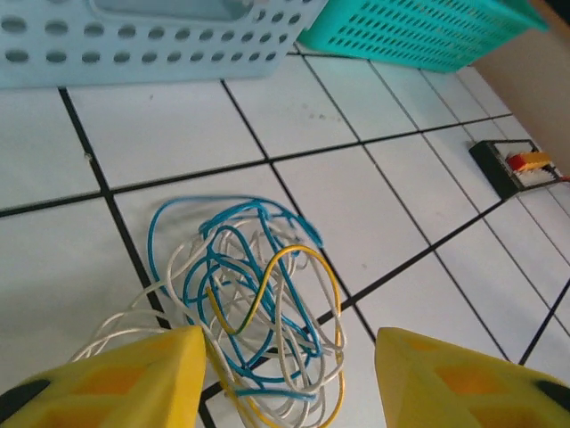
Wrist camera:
> Suppose a robot must pull the teal basket at (430,35), not push it, so it ends up further off-centre in the image. Which side of the teal basket at (430,35) should the gripper hold, left or right?
[a] right
[b] left
[a]
> To get the light blue basket at (56,42) out of the picture by the longest sideways route, do I slide it right or left?
[a] left
[b] right
[b]
> To bring the teal basket at (430,35) to the middle of the view, should the viewport pan right or left?
[a] right
[b] left
[a]
> Pushed sideways the long way to the frame's border, which border does the light blue basket at (56,42) hit, right or left?
[a] right
[b] left
[a]
